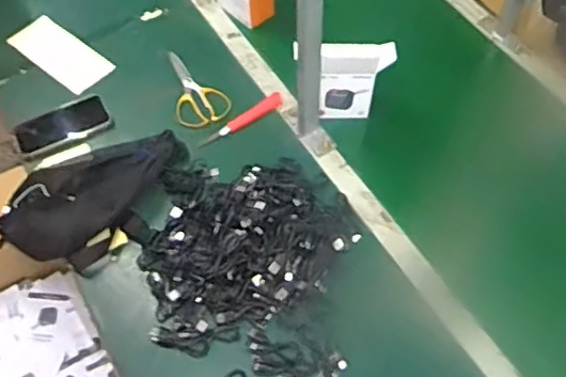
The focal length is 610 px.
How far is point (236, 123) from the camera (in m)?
1.006
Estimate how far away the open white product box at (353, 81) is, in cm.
98.7
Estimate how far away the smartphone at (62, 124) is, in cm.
99.4
